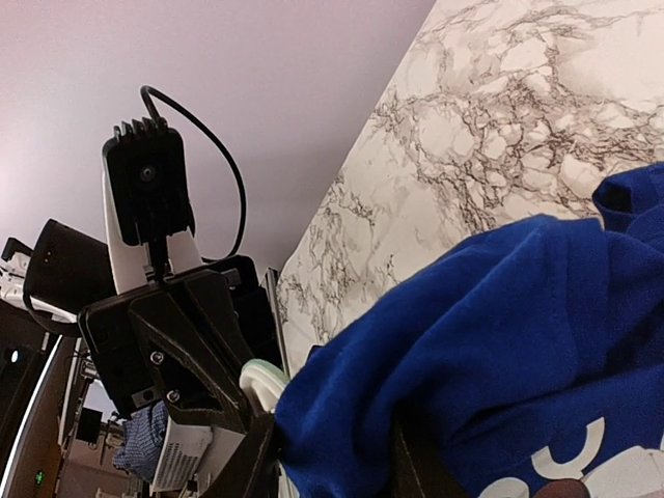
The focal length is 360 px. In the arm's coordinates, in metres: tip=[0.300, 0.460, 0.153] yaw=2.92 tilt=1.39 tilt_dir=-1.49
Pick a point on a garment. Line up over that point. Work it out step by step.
Garment: pixel (522, 342)
Where the gripper would land: (549, 436)
Gap right in the image ≈ 0.049 m (measured in the arm's xy plane; from this camera angle, the point appears left of the landing spot)
Gap up in the image ≈ 0.012 m
Image right, in the arm's axes = (cos(yaw), sin(yaw)) = (cos(2.92), sin(2.92)) = (-0.976, 0.220)
Image up, in the arm's axes = (-sin(yaw), cos(yaw)) = (-0.220, -0.976)
Move = gap right × image right + gap up × image up = 0.049 × (-0.976, 0.220) + 0.012 × (-0.220, -0.976) = (-0.050, -0.001) m
New position = tip + move = (0.300, 0.460) + (-0.050, -0.001) = (0.250, 0.459) m
Distance to move = √((-0.050)² + (-0.001)²) = 0.050 m
Lined up before moving (within 0.02 m)? 0.050 ≥ 0.02, so no
